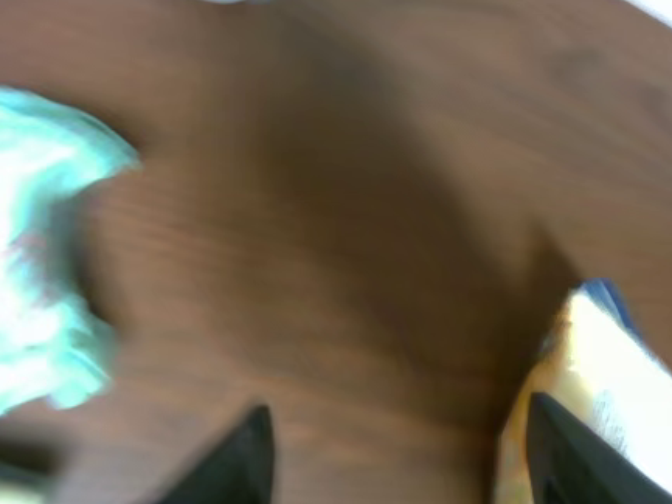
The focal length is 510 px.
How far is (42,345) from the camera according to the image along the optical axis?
184mm

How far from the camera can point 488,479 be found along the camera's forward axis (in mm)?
258

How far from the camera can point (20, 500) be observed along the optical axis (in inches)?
7.45

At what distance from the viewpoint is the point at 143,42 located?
0.242 meters

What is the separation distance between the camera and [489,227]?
0.289 metres

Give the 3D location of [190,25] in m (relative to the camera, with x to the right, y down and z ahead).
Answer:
(-0.069, -0.109, 0.251)

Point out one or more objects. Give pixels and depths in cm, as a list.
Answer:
- packet (635, 422): 23.8 cm

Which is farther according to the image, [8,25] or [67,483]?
[8,25]

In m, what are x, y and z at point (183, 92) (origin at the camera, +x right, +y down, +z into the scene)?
(-0.070, -0.075, 0.244)

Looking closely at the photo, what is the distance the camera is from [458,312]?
272 mm

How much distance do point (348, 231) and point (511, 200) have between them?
110 millimetres

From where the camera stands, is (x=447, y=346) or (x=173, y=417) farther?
(x=447, y=346)

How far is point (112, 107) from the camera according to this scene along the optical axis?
232mm

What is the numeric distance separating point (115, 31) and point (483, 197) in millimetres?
205

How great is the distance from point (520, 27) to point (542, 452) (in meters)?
0.323

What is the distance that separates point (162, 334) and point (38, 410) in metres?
0.051

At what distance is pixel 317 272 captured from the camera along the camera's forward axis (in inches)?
9.81

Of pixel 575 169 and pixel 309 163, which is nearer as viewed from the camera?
pixel 309 163
